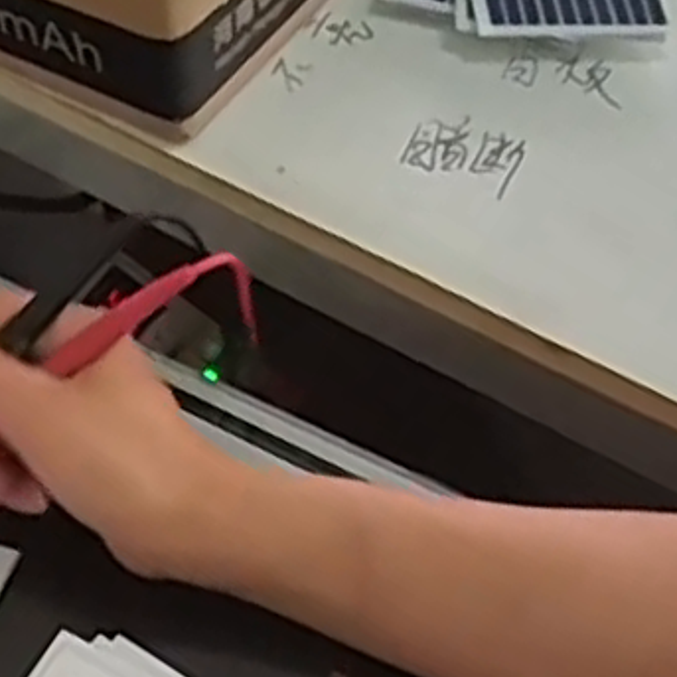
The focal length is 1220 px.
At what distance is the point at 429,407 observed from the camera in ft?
1.973

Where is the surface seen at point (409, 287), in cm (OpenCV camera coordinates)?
(2.6, -1.9, 45.3)

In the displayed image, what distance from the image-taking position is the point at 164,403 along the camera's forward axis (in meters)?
0.407

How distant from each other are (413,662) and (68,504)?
0.401 feet

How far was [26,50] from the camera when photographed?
0.481 metres

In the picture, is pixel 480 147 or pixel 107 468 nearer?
pixel 107 468

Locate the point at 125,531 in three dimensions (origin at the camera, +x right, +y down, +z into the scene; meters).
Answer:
(-0.069, 0.062, 0.396)

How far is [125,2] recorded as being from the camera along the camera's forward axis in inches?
16.99

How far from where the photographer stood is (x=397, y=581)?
384 millimetres

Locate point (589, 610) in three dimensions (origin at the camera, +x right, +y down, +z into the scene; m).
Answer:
(0.076, 0.082, 0.373)

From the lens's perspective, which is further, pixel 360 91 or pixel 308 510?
pixel 360 91

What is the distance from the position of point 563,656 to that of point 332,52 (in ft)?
0.881

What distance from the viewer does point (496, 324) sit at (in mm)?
441

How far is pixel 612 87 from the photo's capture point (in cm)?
51.0

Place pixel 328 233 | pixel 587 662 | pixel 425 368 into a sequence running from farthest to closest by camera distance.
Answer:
pixel 425 368, pixel 328 233, pixel 587 662

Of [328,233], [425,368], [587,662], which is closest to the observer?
[587,662]

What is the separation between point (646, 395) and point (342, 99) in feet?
0.565

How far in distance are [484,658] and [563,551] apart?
42 millimetres

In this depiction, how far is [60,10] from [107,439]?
0.167 meters

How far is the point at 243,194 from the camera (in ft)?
1.542

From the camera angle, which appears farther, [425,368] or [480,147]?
[425,368]

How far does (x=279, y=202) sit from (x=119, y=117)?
0.076 meters

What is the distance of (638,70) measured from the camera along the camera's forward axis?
512mm
